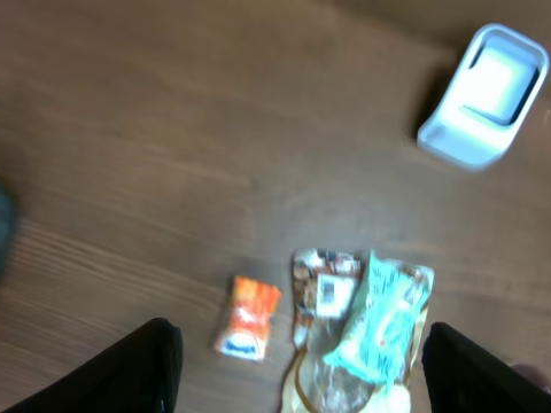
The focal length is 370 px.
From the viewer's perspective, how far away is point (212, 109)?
42.9cm

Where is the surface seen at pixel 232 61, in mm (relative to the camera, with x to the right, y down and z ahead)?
(-50, -171, 442)

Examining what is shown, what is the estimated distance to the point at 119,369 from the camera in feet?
0.230

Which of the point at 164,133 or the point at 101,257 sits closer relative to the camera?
the point at 101,257

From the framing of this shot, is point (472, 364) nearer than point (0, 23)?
Yes

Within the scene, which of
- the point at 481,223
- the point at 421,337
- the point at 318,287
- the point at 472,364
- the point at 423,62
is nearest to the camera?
the point at 472,364

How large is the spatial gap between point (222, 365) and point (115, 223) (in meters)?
0.184

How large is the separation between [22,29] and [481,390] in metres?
0.534

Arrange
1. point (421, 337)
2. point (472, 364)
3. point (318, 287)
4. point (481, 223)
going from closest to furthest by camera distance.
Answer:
1. point (472, 364)
2. point (318, 287)
3. point (421, 337)
4. point (481, 223)

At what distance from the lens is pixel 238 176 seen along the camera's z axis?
41.8cm

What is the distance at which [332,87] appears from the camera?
0.445 metres

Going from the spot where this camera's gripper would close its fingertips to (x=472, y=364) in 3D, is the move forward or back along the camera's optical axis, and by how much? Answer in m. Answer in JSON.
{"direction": "back", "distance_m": 0.025}

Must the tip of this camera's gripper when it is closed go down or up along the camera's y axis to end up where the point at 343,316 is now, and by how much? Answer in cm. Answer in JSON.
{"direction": "down", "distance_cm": 7.5}

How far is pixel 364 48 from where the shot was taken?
18.03 inches

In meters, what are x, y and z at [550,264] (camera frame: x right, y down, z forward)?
(0.334, 0.070, 0.428)

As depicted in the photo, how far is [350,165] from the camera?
0.430 meters

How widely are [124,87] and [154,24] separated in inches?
3.37

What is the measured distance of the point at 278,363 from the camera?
387mm

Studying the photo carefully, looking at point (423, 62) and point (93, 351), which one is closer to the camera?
point (93, 351)

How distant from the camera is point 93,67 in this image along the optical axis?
1.401ft

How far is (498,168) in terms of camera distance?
0.444 metres

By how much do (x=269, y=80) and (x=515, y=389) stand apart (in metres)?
0.424

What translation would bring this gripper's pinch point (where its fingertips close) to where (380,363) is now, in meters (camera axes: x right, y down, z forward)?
(0.093, 0.113, 0.247)

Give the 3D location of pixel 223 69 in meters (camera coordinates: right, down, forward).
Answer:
(-0.060, -0.160, 0.439)

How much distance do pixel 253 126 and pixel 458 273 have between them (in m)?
0.291

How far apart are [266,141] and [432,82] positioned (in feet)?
0.740

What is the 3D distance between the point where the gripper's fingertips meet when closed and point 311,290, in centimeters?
28.8
